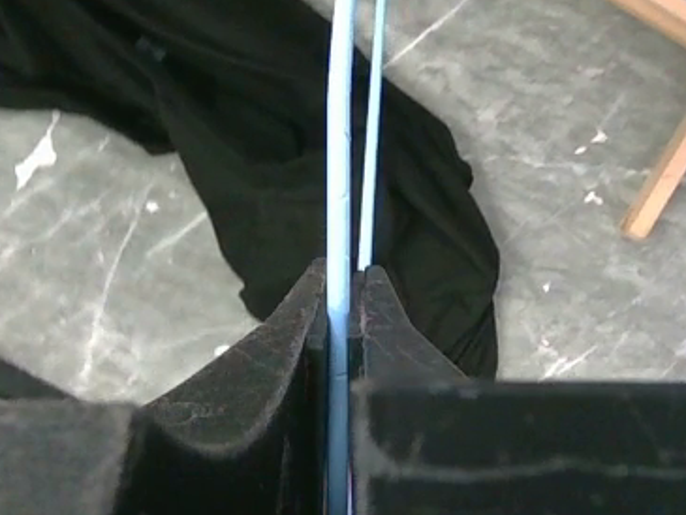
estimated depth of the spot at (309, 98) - 42.7 cm
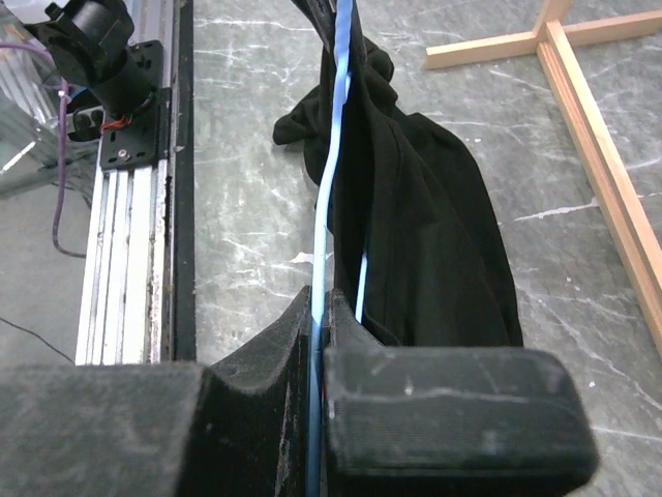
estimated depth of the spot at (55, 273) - 79.2 cm
